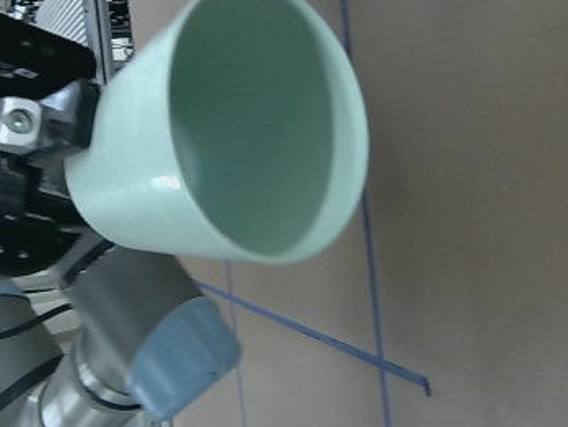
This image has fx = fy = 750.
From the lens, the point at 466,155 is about 61cm away.
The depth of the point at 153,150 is 22cm.
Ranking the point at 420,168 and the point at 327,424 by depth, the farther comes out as the point at 327,424.
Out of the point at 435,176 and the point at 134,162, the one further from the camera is the point at 435,176.
